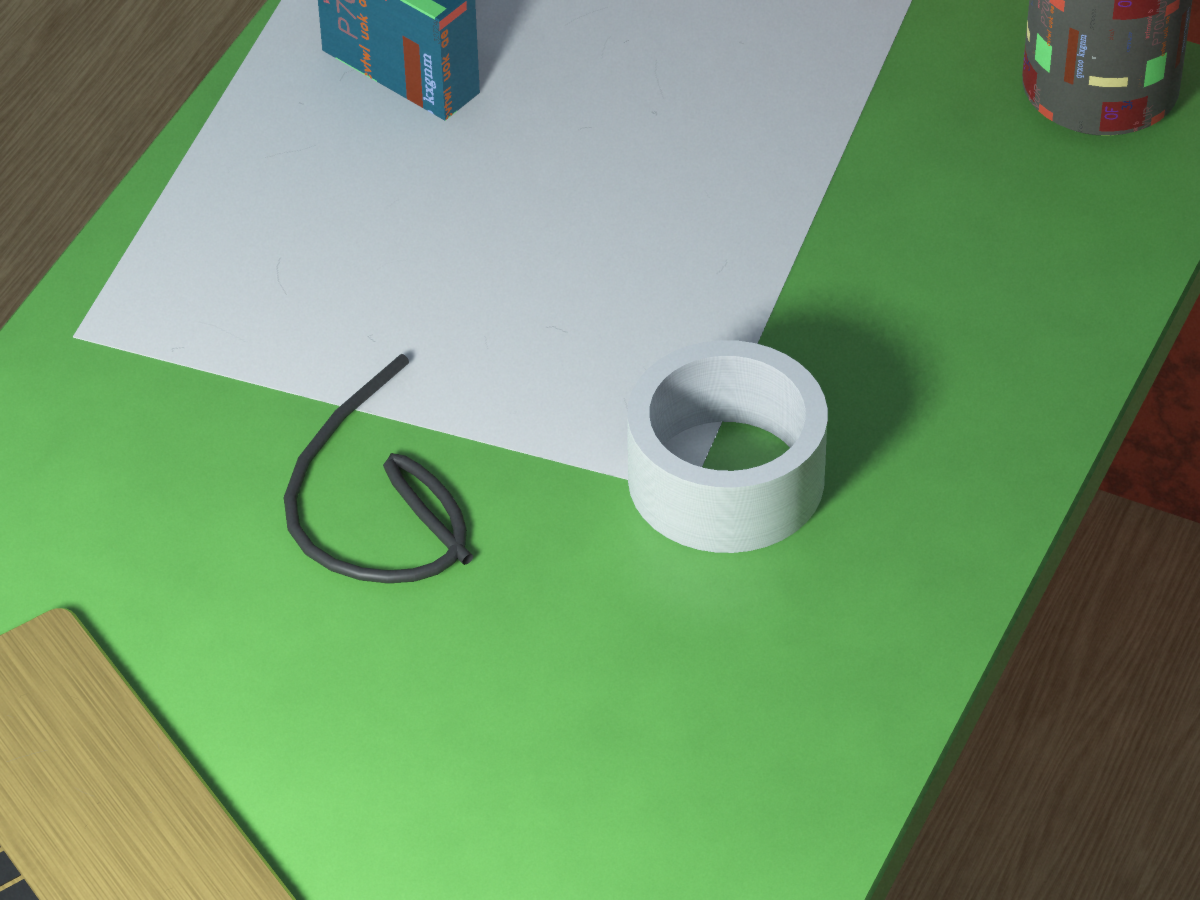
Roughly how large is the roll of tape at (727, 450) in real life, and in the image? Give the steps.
Real size ~ 10.8 cm
Endpoints: (727, 340), (727, 552)
Size in the image = 552 - 340 = 212 px
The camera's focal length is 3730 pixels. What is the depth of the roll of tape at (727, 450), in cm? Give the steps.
Distance = focal length * real size / size in the image = 3730 * 10.8 / 212 = 190.0 cm
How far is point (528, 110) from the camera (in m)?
2.029
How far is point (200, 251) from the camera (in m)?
1.960
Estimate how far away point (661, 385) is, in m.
1.829
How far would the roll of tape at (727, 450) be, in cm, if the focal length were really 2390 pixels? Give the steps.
Distance = focal length * real size / size in the image = 2390 * 10.8 / 212 = 121.8 cm
